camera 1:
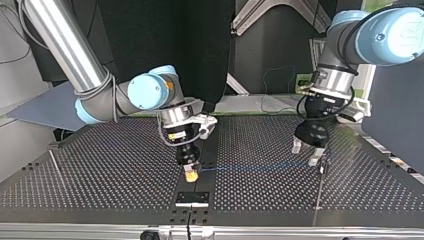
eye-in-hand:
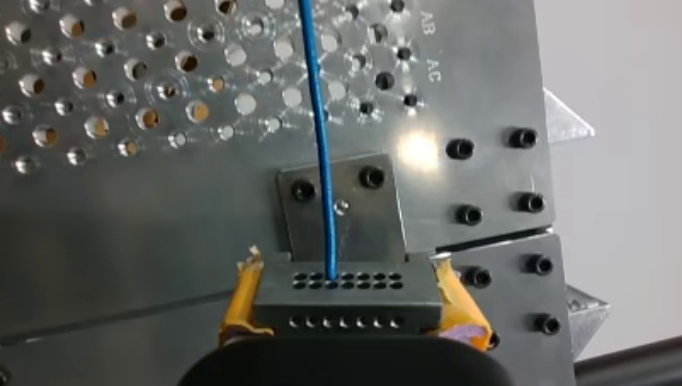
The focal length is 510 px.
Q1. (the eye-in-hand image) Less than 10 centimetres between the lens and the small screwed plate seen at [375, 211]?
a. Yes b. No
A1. b

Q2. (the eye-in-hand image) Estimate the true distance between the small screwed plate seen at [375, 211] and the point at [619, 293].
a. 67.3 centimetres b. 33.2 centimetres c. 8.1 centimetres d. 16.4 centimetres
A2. d

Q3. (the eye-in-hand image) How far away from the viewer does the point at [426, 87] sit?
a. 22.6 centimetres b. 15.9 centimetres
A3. a

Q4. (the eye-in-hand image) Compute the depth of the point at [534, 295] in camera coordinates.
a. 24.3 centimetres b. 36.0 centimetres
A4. a

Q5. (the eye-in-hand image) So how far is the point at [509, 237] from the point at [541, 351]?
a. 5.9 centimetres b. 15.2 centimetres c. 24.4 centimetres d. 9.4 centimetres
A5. a

